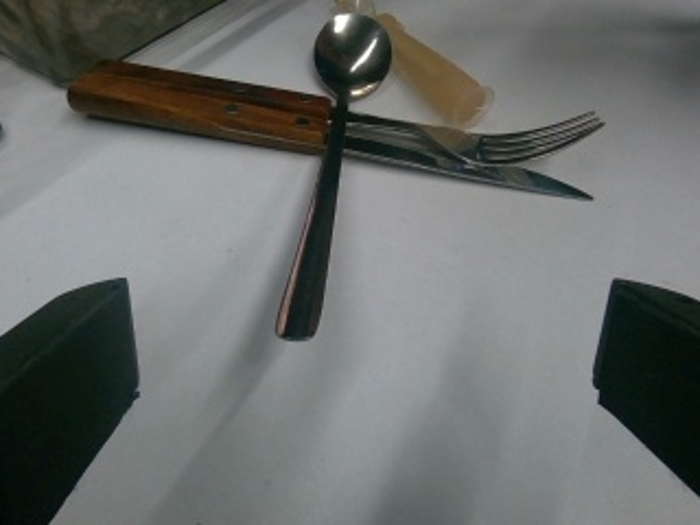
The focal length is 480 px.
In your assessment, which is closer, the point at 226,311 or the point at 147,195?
the point at 226,311

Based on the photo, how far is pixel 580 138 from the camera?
217 millimetres

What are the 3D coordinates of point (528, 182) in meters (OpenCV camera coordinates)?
(0.070, -0.032, 0.192)

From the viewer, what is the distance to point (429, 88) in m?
0.208

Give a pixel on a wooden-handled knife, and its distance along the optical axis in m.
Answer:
(208, 103), 0.180 m

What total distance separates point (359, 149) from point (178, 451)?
0.123 m

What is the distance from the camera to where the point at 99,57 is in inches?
7.59

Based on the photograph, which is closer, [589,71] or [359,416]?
[359,416]

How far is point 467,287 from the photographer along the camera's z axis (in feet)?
0.523

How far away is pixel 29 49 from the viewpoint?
7.26 inches

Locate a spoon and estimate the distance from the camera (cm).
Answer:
(324, 187), 15.8 cm

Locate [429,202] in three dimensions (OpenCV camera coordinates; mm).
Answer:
(30, -23, 181)

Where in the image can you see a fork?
[515,138]

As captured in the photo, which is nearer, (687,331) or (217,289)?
(687,331)

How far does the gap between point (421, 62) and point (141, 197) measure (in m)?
0.134

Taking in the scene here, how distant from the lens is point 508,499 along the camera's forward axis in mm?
121

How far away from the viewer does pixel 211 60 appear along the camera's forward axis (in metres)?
0.218

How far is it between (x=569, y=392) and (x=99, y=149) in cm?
18.1

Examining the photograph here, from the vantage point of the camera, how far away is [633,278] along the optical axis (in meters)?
0.173

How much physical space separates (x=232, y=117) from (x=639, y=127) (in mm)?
189
